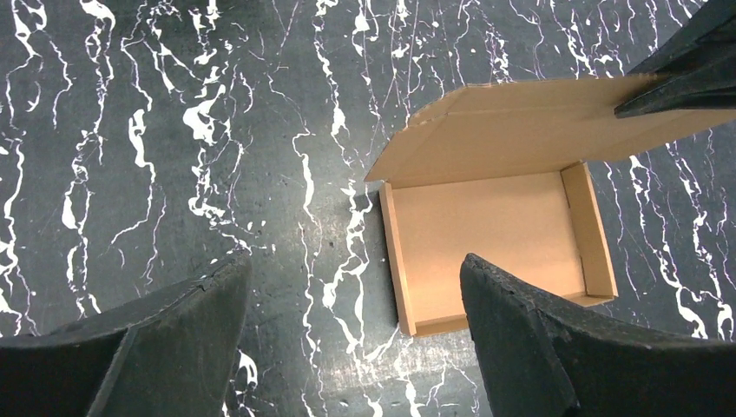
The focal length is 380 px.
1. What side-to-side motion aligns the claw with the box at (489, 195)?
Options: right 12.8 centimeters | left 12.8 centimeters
right 12.8 centimeters
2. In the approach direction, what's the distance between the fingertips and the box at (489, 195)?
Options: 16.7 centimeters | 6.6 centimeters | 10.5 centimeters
16.7 centimeters
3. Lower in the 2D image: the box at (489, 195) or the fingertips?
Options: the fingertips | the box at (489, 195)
the fingertips
